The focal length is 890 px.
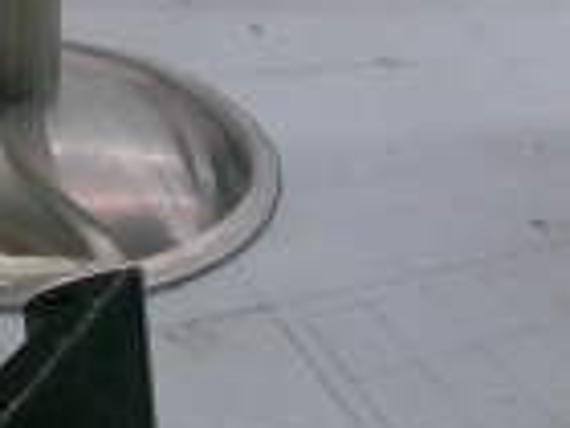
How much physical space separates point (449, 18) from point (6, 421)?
15.77 inches

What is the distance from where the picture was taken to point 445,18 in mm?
439

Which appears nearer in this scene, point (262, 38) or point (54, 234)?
point (54, 234)

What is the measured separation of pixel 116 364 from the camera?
9.5 centimetres

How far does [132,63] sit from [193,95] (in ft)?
0.086

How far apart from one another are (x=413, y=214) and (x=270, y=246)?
5.4 centimetres

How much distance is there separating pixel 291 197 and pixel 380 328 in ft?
0.205

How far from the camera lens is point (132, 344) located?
0.103m

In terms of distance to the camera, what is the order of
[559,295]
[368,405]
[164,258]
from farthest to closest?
[559,295] → [164,258] → [368,405]

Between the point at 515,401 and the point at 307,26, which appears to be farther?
the point at 307,26

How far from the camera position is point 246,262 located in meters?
0.240

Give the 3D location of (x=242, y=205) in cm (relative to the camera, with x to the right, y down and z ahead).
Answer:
(-1.2, -0.2, 25.7)

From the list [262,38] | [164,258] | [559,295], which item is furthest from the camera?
[262,38]

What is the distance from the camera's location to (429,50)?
396 millimetres

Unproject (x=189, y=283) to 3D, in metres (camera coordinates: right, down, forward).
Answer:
(-0.024, 0.018, 0.228)

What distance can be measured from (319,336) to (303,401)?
0.95 inches

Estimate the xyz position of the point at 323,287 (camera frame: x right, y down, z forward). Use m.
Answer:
(0.011, 0.020, 0.236)

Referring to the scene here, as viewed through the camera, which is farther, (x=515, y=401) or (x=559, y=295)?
(x=559, y=295)

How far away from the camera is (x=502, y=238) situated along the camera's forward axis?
0.274 m

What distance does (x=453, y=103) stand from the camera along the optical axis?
1.159ft

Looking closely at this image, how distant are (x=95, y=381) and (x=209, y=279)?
14.2cm

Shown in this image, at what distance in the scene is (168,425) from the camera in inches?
7.30

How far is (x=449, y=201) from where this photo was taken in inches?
11.26
